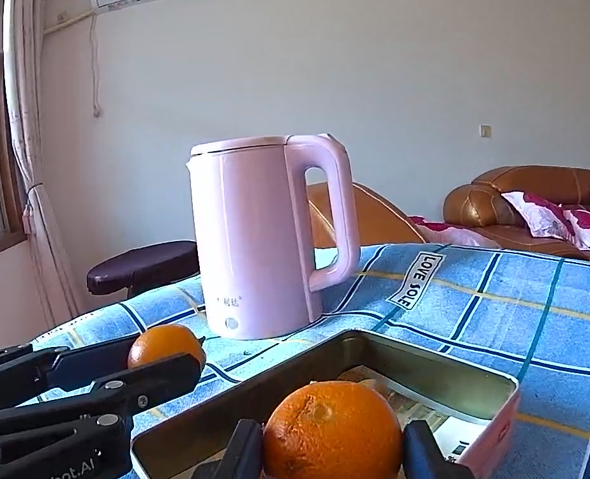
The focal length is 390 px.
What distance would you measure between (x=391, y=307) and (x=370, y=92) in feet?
7.307

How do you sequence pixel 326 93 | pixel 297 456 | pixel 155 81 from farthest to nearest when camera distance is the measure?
pixel 326 93, pixel 155 81, pixel 297 456

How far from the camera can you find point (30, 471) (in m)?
0.068

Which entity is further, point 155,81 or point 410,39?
point 410,39

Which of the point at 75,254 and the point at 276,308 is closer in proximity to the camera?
the point at 276,308

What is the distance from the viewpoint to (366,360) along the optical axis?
30.2 cm

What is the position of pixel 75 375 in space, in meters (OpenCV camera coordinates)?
(-0.105, 0.057, 0.155)

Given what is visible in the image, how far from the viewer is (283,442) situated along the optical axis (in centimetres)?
10.1

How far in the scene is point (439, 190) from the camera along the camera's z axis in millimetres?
2520

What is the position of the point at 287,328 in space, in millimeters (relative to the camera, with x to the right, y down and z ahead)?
(-8, 96, 417)

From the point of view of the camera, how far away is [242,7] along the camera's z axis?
6.999ft

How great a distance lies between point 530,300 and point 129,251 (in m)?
2.106

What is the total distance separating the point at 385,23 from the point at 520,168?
135.7 cm

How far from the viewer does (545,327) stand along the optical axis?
31.3 centimetres

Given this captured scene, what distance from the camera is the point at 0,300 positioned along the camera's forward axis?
4.838 feet

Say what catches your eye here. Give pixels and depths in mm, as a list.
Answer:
- tin (428, 377): 259 mm

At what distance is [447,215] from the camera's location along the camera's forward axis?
8.103ft

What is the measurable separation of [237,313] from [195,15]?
2315 mm
